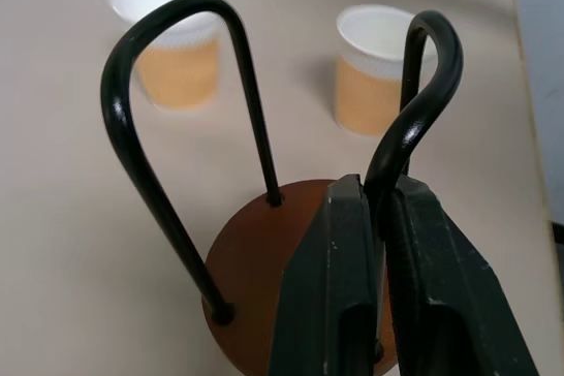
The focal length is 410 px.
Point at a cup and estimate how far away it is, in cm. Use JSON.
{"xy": [372, 30], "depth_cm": 30.1}
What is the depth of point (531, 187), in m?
0.317
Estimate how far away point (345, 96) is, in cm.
30.9
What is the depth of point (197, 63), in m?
0.297
